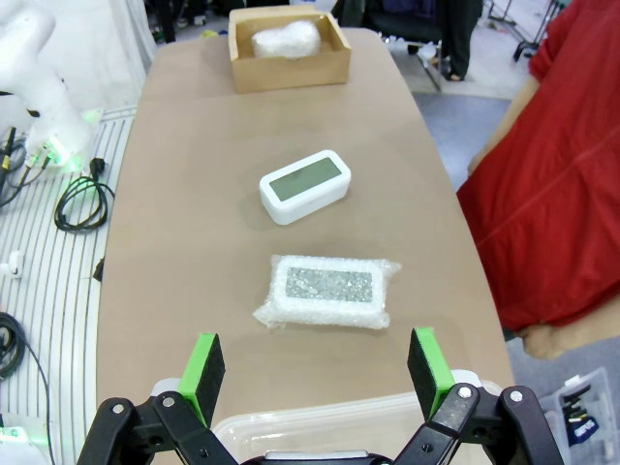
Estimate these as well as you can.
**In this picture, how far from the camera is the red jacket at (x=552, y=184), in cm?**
roughly 45.2 centimetres

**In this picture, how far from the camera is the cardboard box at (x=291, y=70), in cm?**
roughly 65.9 centimetres

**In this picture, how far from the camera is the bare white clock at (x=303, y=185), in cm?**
roughly 52.3 centimetres

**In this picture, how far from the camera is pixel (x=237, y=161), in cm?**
roughly 60.0 centimetres

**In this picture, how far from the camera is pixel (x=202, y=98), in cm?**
roughly 68.3 centimetres

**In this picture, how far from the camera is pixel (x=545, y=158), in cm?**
roughly 46.0 centimetres

